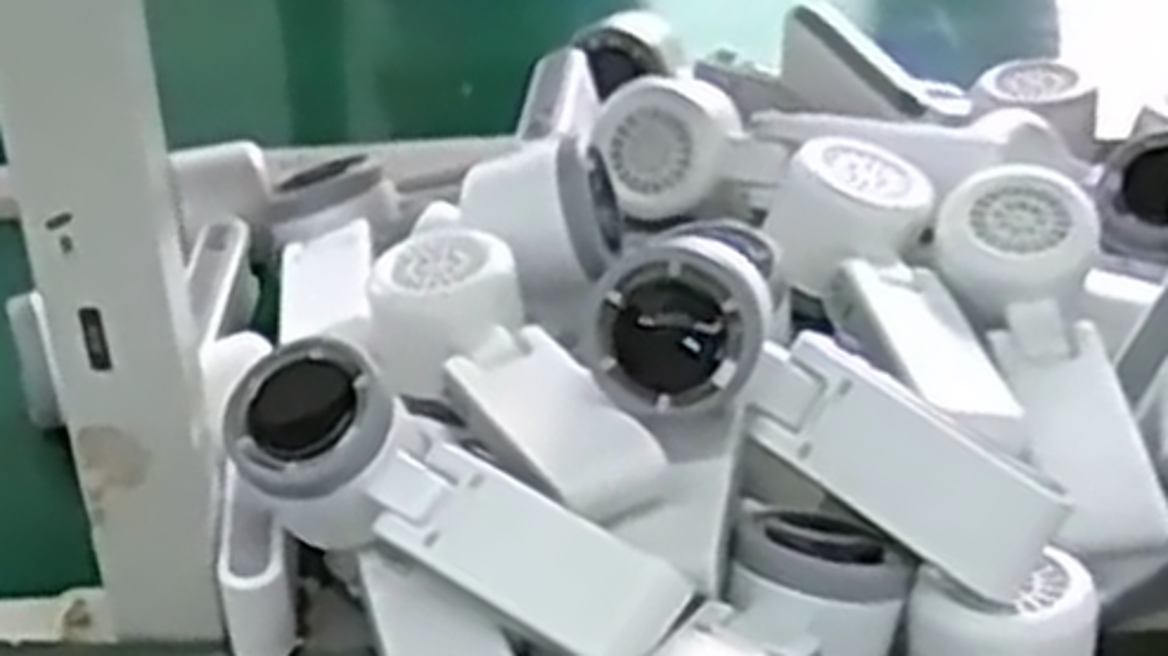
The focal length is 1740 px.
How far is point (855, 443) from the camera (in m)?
0.525
